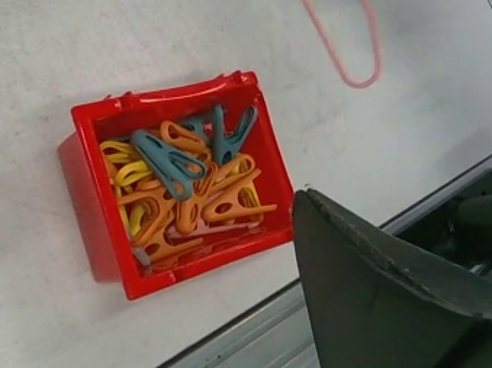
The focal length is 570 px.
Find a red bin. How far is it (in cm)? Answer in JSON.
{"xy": [109, 119], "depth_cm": 36.0}
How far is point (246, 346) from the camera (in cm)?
43.8
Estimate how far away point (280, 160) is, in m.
0.451
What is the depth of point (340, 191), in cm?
51.7
